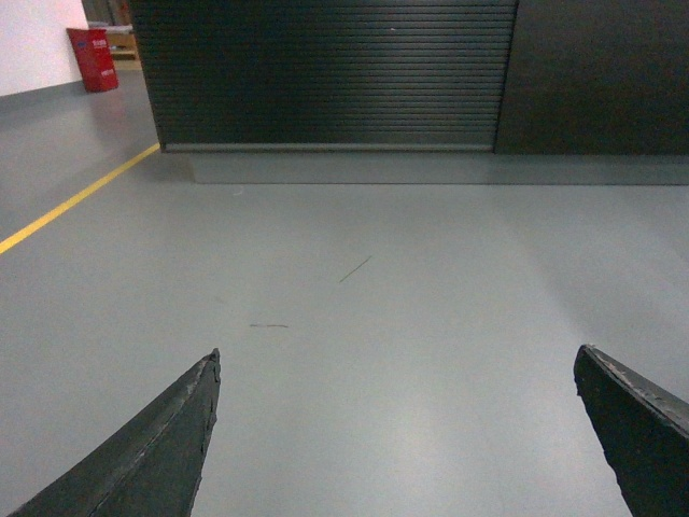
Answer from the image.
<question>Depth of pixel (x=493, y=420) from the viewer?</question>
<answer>About 0.792 m from the camera.</answer>
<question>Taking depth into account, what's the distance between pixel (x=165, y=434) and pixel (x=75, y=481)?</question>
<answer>It's about 0.014 m.</answer>
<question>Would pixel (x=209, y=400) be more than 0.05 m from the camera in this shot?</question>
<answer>Yes</answer>
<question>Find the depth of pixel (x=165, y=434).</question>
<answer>Pixel (x=165, y=434) sits about 0.074 m away.</answer>
